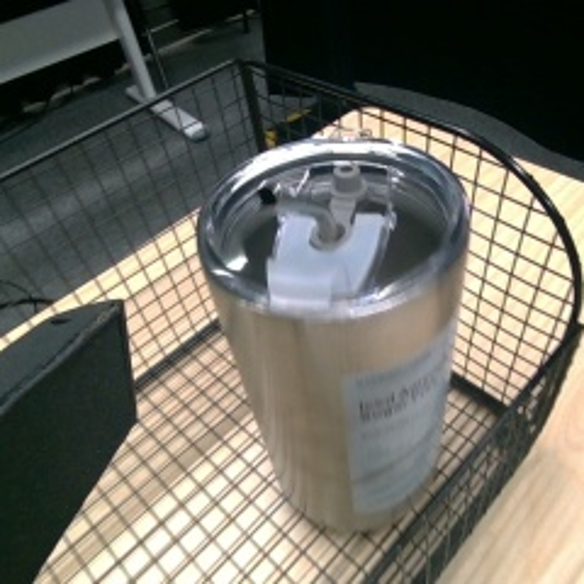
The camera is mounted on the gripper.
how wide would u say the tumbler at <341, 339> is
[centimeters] 7.3 cm
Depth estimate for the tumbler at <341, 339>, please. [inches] 5.8 in
